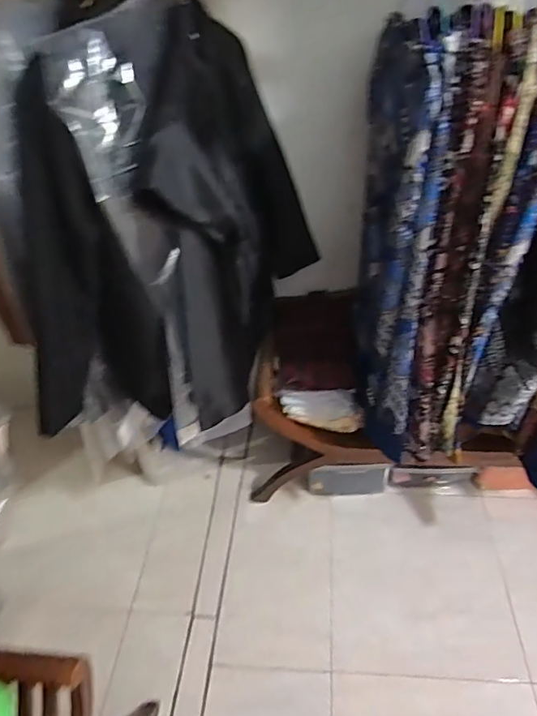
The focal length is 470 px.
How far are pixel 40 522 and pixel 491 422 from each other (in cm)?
127.2

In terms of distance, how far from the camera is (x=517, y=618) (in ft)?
4.179

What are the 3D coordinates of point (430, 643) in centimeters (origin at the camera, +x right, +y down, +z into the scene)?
(43.7, 74.6, 128.7)

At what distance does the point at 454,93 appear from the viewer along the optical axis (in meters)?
0.621

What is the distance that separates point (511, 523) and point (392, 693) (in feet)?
1.912

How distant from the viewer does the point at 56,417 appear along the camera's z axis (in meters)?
0.868

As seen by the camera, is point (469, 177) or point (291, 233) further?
point (291, 233)

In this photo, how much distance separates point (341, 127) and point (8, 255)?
2.453 feet

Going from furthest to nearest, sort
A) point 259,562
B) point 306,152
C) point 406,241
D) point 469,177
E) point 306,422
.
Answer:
point 259,562 → point 306,422 → point 306,152 → point 406,241 → point 469,177

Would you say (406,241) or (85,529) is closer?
(406,241)

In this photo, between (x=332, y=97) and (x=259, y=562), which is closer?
(x=332, y=97)

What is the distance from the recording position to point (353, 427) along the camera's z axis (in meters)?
1.282

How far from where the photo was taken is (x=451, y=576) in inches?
53.40

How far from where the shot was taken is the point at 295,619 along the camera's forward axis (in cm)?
133.2

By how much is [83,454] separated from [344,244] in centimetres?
102.9

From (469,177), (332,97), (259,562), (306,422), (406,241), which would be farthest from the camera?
(259,562)

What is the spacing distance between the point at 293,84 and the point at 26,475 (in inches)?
51.33

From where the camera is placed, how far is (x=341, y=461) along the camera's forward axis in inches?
53.96

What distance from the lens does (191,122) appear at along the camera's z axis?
28.63 inches

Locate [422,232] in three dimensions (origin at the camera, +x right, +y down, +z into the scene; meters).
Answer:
(0.260, -0.215, 0.748)

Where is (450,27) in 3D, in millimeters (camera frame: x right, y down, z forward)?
(274, -498, 635)

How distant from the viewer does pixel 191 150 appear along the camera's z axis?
26.06 inches

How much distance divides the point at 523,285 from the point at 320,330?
2.128 feet
